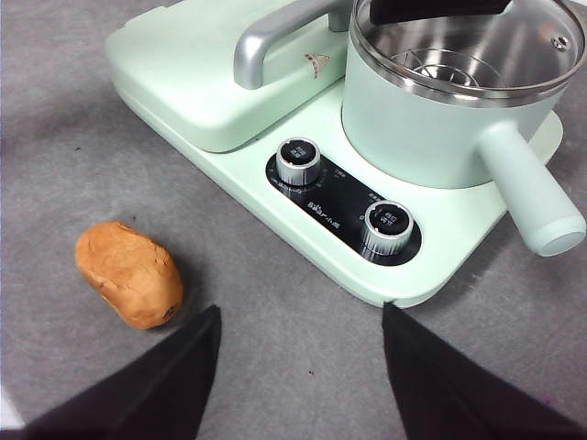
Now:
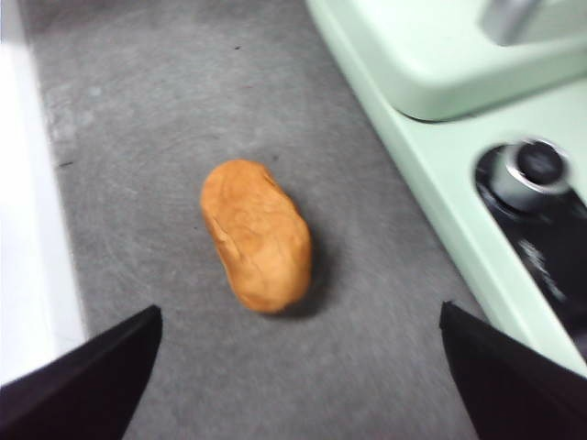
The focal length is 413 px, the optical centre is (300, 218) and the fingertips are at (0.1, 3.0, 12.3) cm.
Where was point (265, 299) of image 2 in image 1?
[149, 311]
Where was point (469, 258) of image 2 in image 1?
[290, 234]
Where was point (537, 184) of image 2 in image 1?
[301, 165]
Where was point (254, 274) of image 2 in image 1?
[133, 295]
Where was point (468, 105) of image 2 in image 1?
[252, 133]
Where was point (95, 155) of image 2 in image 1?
out of view
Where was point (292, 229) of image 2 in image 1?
[153, 255]
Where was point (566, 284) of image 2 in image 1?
[340, 218]
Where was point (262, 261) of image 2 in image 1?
[136, 284]
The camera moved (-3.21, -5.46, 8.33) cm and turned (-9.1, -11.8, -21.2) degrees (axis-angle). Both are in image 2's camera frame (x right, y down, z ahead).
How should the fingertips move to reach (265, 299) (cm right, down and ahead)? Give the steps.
In image 1: (149, 311)
Lens distortion: small
Corrected for the turn = (149, 311) rotated by (9.1, 11.8, 21.2) degrees = (230, 201)
Disparity in y = 201 - 299 = -98 px
Pixels from centre = 201 - 218 = -17 px
Depth = (focal length * move down - pixels from centre * move ahead) / disparity = (413 * (-5.46) - (-17) * 8.33) / (-98) = (-2254.98 - (-141.61)) / (-98) = -2113.37 / (-98) = 21.6 cm
Right of the camera = (x - centre x) * depth / focal length = (265 - 300) * 21.6 / 413 = -1.8 cm
Down from the camera = (y - centre y) * depth / focal length = (299 - 218) * 21.6 / 413 = 4.2 cm
Offset = (right, down, depth) - fingertips = (-1.8, 4.2, 21.6) - (0.1, 3.0, 12.3) = (-1.9, 1.2, 9.3) cm
Would the fingertips close on that exact spot? no
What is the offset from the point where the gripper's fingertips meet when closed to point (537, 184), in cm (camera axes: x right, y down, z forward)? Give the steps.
In image 1: (301, 165)
Lens distortion: small
Corrected for the turn = (301, 165) rotated by (9.1, 11.8, 21.2) degrees = (420, 116)
Disparity in x = 420 - 537 = -117 px
Pixels from centre = 420 - 300 = 120 px
Depth = (focal length * move right - pixels from centre * move ahead) / disparity = (413 * (-3.21) - 120 * 8.33) / (-117) = (-1325.73 - 999.6) / (-117) = -2325.33 / (-117) = 19.9 cm
Right of the camera = (x - centre x) * depth / focal length = (537 - 300) * 19.9 / 413 = 11.4 cm
Down from the camera = (y - centre y) * depth / focal length = (184 - 218) * 19.9 / 413 = -1.6 cm
Offset = (right, down, depth) - fingertips = (11.4, -1.6, 19.9) - (0.1, 3.0, 12.3) = (11.3, -4.6, 7.6) cm
Would the fingertips close on that exact spot? no
